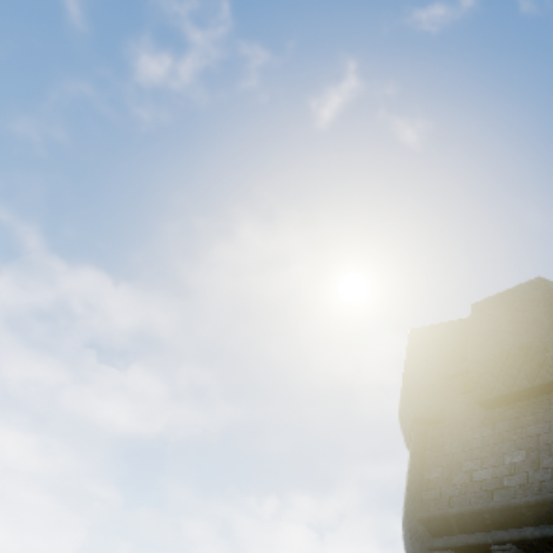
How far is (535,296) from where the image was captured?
8889 millimetres

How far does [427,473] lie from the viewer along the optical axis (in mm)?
9377

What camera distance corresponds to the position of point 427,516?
29.0ft

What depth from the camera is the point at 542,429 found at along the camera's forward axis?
8122mm

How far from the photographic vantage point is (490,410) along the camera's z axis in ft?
29.7

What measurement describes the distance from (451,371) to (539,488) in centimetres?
271

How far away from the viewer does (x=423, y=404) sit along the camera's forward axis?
993 centimetres

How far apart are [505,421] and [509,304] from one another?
6.03 ft

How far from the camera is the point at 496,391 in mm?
8773

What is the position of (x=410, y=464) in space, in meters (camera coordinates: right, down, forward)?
(2.21, 3.06, 9.55)

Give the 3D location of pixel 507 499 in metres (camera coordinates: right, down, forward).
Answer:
(3.18, 3.06, 7.92)

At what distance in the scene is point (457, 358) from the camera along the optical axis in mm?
10316

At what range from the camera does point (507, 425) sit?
340 inches

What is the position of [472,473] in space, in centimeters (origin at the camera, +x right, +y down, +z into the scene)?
(294, 294, 868)
